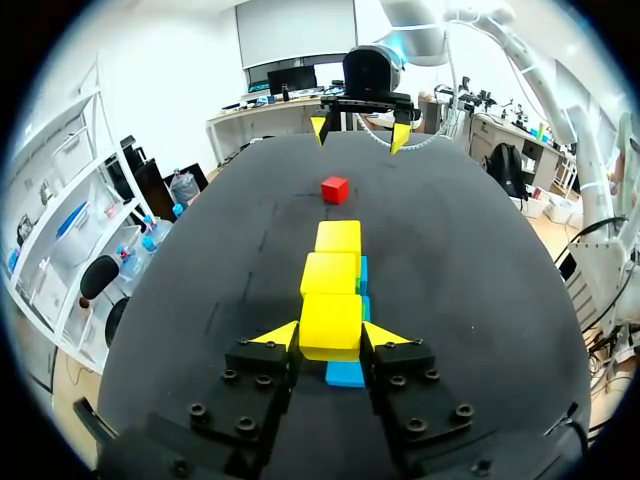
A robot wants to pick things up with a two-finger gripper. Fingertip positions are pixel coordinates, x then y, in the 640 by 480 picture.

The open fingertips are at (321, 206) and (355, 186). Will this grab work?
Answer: Yes

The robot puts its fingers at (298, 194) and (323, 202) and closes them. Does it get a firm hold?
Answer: No

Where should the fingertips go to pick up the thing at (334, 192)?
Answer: [[318, 206], [352, 184]]

